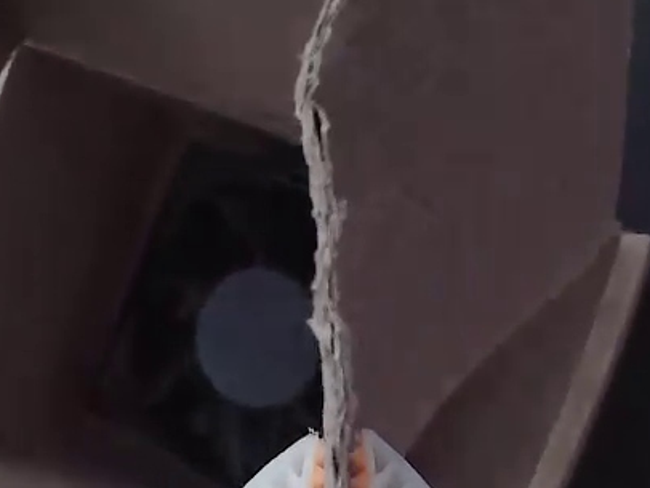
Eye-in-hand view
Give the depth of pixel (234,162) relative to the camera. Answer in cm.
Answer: That's 27.7 cm.
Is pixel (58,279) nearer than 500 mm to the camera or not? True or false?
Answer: True
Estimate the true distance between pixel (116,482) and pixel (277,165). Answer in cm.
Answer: My estimate is 11.0 cm.
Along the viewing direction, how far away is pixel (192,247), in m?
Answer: Maybe 0.279 m.
